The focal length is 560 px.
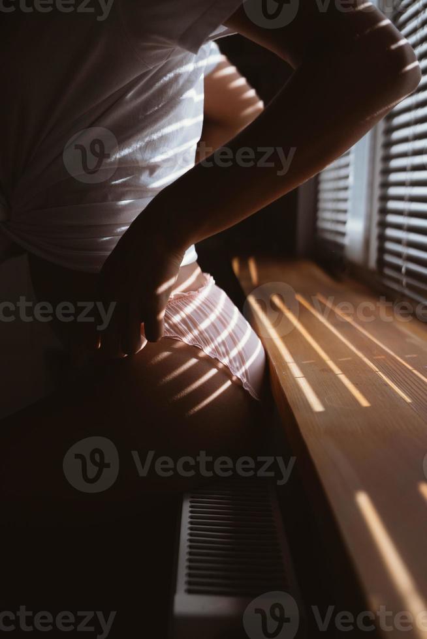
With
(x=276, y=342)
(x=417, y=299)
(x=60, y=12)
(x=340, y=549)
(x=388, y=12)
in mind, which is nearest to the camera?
(x=340, y=549)

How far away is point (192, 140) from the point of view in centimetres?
87

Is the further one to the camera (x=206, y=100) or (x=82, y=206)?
(x=206, y=100)

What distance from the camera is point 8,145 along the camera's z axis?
756 millimetres

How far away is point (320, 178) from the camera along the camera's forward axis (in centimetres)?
232

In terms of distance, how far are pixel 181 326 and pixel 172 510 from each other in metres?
0.26

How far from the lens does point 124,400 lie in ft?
2.43

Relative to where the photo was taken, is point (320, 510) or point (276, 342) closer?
point (320, 510)

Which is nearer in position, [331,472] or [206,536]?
[331,472]

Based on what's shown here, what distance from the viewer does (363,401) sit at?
0.72 meters

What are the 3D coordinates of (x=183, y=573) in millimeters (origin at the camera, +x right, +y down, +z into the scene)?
(-34, 292, 649)

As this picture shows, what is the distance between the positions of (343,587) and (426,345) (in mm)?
640

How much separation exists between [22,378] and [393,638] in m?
0.64

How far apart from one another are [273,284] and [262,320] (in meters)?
0.51

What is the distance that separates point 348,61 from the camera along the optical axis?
551 millimetres

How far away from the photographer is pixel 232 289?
2.30 meters

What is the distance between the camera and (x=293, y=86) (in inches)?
22.6

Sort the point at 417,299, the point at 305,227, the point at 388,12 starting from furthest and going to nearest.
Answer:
the point at 305,227
the point at 388,12
the point at 417,299

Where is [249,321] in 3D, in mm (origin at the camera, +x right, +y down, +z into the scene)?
(81, 5, 1288)

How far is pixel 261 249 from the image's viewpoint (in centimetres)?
248

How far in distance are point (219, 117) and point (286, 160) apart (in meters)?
0.89

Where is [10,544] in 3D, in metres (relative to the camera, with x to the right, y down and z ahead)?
(-0.27, 0.30, 0.75)

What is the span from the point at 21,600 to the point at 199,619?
0.98 ft
